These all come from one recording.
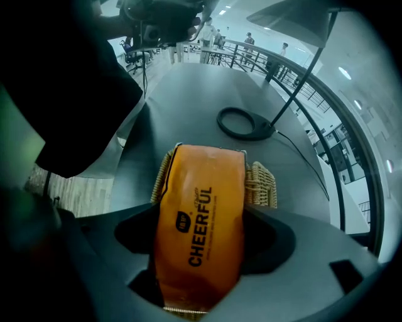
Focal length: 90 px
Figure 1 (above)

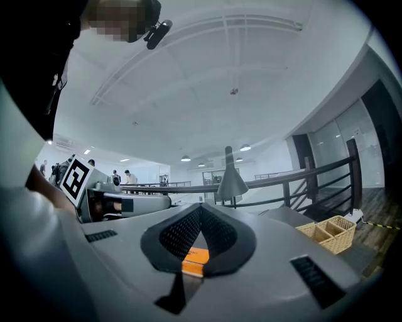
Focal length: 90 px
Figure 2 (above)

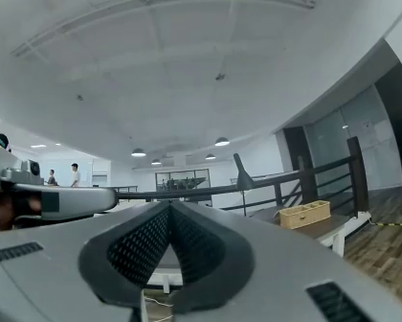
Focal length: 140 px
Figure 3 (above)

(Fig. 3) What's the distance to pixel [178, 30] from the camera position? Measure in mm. 1903 millimetres.
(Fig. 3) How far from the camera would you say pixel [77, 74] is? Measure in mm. 2186 millimetres.
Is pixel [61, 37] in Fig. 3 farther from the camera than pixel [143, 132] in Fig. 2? No.
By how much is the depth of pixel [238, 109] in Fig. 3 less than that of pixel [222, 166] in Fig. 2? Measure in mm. 1546 millimetres.
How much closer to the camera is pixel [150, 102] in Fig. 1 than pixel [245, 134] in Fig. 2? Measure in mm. 4952 millimetres.
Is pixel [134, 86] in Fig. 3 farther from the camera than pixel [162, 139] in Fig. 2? No.
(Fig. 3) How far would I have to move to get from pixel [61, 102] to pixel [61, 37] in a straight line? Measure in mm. 1980 millimetres.
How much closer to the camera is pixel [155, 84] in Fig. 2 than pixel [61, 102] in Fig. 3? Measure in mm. 346 millimetres.
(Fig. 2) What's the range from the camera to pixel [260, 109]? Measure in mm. 3384 millimetres.
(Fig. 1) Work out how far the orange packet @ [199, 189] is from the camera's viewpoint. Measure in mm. 91 millimetres.
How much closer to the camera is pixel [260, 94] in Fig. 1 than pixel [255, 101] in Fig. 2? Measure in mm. 2506 millimetres.
